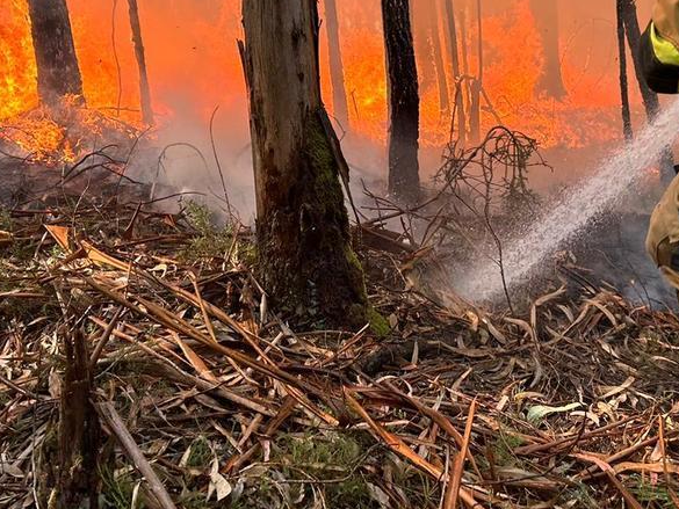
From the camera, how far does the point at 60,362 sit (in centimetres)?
264

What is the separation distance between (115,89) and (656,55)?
383 inches

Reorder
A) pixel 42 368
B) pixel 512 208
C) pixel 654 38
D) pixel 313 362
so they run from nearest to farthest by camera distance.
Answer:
pixel 654 38, pixel 42 368, pixel 313 362, pixel 512 208

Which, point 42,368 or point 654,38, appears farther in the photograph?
point 42,368

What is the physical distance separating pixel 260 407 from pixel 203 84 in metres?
8.66

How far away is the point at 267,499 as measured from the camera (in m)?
2.20

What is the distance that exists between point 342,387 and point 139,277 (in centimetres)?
122

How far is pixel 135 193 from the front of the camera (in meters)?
5.80

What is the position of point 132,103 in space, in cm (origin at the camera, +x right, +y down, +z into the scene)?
(-299, -220, 1079)

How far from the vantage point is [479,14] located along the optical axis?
15838 mm

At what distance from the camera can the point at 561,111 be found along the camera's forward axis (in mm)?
13411

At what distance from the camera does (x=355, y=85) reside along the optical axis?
13.7m

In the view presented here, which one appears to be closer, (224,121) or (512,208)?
(512,208)

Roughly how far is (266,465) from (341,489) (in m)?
0.23

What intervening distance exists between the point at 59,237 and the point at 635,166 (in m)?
6.72

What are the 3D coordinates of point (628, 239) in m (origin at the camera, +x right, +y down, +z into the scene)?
(2.23, -0.13, 5.76)

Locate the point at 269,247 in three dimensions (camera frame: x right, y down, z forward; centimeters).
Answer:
(-31, -4, 340)

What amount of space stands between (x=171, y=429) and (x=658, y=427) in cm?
181

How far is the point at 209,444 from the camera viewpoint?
94.8 inches

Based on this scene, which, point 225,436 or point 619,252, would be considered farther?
point 619,252

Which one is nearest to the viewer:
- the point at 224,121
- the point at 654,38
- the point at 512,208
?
the point at 654,38

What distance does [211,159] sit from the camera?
839 centimetres

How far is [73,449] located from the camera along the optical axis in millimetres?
1993
